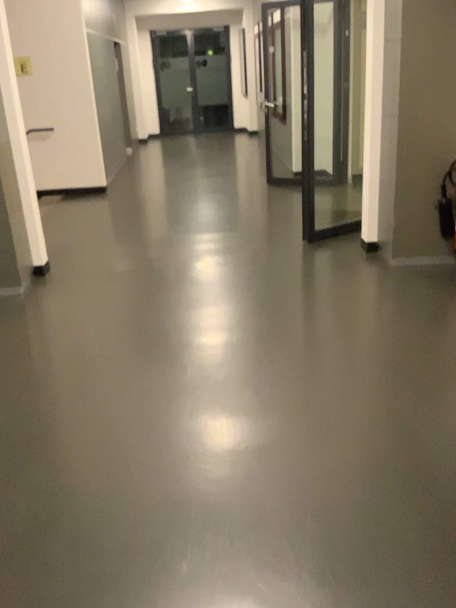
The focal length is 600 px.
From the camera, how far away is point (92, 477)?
2374 mm

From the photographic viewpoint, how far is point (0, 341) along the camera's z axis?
3.61 metres

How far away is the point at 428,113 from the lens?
4.11m

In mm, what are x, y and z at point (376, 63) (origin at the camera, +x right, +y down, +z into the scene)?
(1046, -1702, 4166)

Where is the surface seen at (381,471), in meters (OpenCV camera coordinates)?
(0.58, 0.64, 2.31)

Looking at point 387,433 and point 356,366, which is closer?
point 387,433

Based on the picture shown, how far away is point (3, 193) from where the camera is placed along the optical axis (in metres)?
4.19

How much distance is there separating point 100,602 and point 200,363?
151 centimetres

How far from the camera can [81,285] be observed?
14.5 ft

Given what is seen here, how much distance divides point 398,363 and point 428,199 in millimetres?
1774

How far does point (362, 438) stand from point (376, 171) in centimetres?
260

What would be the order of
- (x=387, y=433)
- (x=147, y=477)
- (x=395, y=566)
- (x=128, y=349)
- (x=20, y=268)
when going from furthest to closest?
(x=20, y=268), (x=128, y=349), (x=387, y=433), (x=147, y=477), (x=395, y=566)

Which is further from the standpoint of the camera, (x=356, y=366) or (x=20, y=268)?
(x=20, y=268)

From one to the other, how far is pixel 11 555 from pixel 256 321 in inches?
78.6

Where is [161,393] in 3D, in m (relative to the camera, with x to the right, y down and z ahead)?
(-0.32, 0.44, 2.92)

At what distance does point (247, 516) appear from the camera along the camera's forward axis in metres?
2.13

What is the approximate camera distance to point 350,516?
210 centimetres

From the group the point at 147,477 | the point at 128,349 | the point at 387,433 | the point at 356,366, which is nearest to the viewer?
the point at 147,477

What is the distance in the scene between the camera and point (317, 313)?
3706 mm

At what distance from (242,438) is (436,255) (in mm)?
2630

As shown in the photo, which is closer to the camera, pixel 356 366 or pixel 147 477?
pixel 147 477

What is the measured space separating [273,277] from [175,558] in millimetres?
2626

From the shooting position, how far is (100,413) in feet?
9.16
